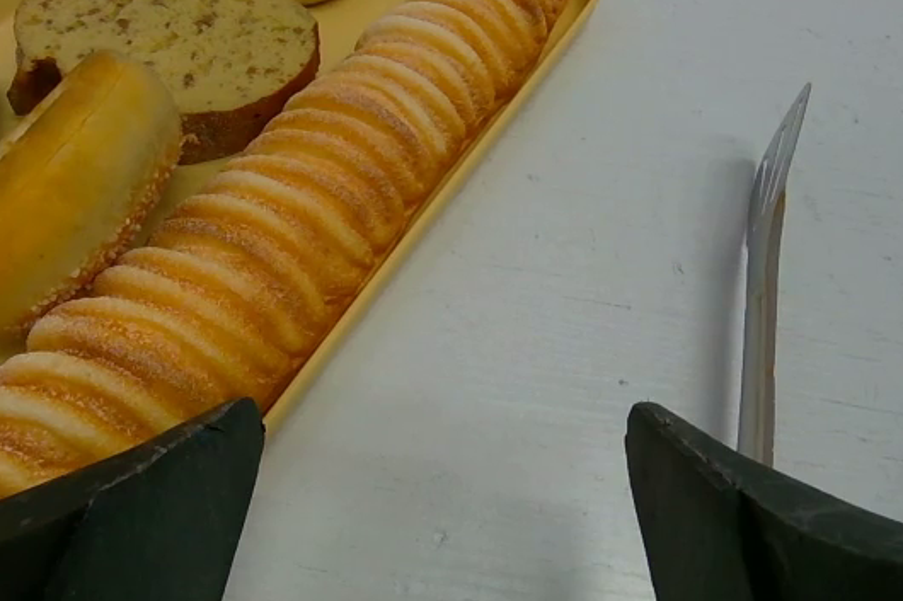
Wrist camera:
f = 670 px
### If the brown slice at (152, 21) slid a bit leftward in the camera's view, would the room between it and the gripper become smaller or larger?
larger

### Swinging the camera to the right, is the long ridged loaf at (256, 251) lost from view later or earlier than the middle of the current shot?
earlier

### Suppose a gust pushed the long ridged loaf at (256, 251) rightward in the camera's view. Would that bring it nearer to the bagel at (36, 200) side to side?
no

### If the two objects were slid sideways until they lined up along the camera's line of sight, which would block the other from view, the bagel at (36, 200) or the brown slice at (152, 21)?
the bagel

